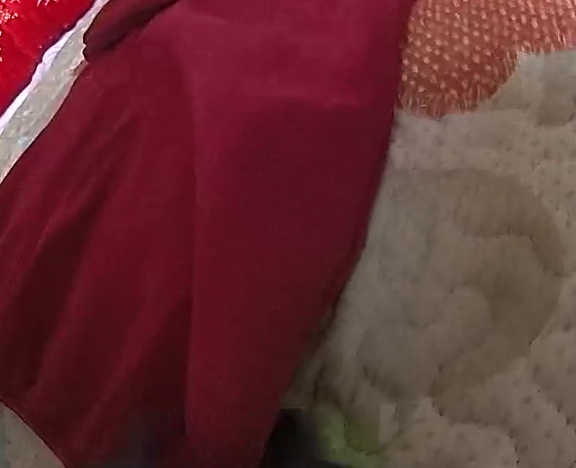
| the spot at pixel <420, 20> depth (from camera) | 17.2 cm |
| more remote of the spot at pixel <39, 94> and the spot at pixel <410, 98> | the spot at pixel <39, 94> |
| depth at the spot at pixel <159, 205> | 18.9 cm |
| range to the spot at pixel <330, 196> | 14.0 cm |
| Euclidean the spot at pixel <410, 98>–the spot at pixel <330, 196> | 4.7 cm |
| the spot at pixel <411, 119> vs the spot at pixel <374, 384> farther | the spot at pixel <411, 119> |
